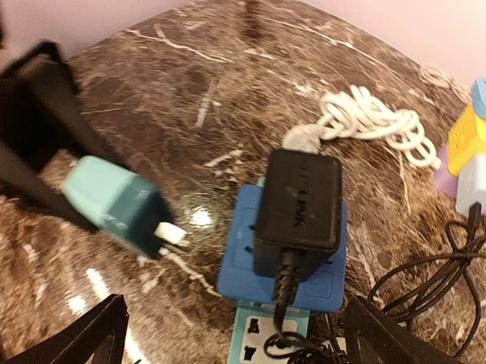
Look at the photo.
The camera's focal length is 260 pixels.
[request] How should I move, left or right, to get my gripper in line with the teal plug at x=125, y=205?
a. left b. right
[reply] a
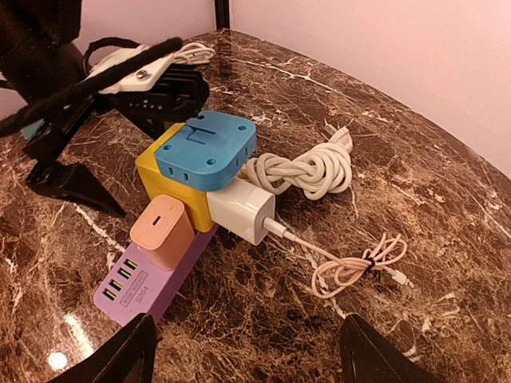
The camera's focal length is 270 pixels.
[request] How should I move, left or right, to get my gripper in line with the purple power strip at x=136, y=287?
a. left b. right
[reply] a
